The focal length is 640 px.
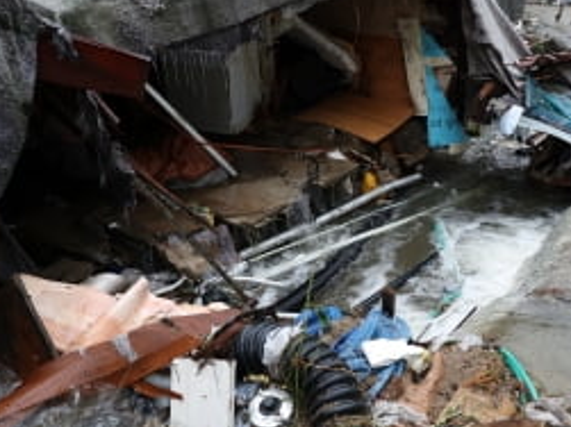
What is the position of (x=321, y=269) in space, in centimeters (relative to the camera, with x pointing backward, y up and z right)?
(-613, -55, 37)

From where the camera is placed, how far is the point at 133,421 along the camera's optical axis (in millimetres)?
3507

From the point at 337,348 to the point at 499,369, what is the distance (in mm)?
1040

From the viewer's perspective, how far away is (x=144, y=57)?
13.5ft

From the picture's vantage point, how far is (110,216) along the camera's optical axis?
220 inches

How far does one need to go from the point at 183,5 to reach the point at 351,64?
470cm

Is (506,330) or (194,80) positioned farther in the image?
(194,80)

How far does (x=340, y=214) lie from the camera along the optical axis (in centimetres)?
706

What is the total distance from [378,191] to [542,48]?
4.81 m

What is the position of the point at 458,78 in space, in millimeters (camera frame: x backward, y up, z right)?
(-8433, 1740, 2296)

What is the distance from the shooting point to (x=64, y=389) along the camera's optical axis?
362cm

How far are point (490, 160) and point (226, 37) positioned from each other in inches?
220

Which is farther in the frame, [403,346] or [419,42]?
[419,42]

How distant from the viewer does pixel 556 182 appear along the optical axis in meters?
8.00

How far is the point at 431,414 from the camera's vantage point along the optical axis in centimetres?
315

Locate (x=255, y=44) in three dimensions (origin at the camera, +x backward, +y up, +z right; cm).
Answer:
(-823, 201, -30)

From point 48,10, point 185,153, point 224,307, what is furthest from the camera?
point 185,153

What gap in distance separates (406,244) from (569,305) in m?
2.97

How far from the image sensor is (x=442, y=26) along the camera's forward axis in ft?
28.0

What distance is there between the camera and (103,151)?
5.10 meters

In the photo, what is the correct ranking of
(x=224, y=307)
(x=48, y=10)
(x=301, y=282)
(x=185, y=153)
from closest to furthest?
(x=48, y=10)
(x=224, y=307)
(x=301, y=282)
(x=185, y=153)

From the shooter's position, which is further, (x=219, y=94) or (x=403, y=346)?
(x=219, y=94)

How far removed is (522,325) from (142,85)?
2866 mm
